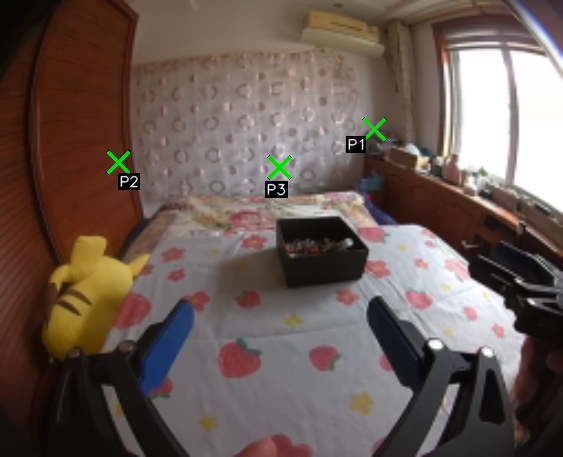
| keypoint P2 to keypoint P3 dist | 154.6 cm |
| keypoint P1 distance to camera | 203.1 cm |
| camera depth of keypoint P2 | 85.4 cm |
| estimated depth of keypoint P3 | 210.6 cm |
